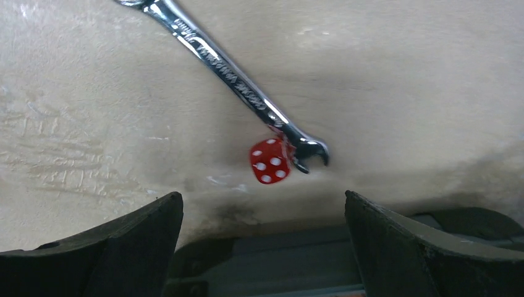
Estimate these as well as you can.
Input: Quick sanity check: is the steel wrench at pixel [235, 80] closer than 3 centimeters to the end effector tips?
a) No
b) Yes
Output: a) No
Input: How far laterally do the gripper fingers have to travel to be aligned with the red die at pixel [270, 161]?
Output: 0.4 centimeters right
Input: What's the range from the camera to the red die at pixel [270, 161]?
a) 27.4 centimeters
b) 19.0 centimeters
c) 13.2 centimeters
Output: c) 13.2 centimeters
